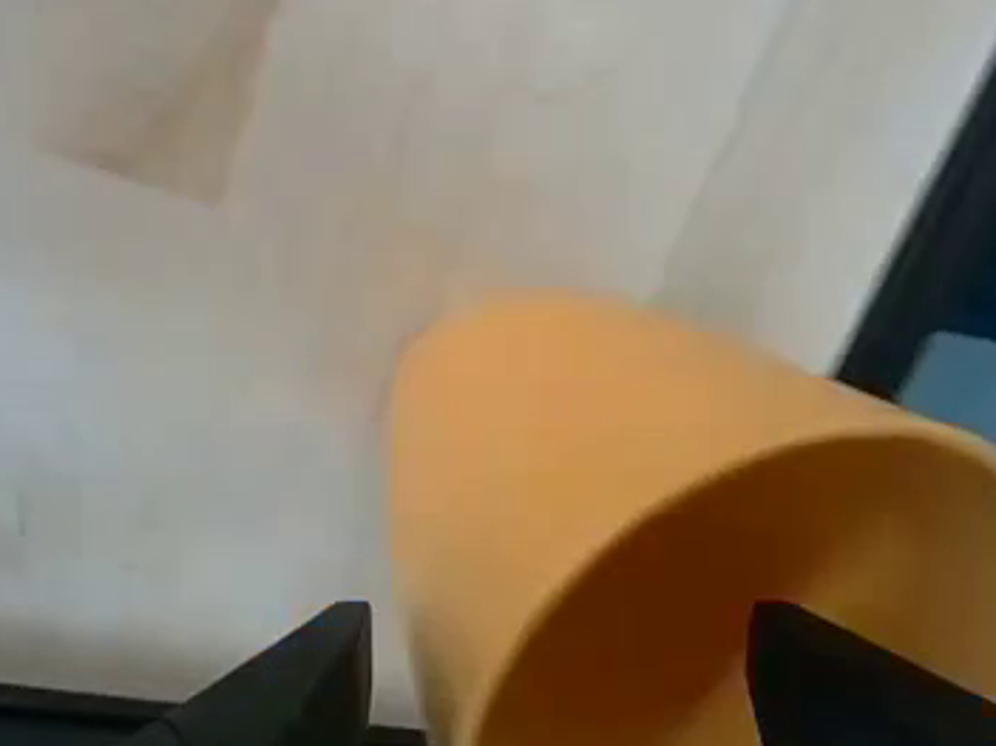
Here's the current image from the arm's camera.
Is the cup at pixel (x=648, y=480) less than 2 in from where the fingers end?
yes
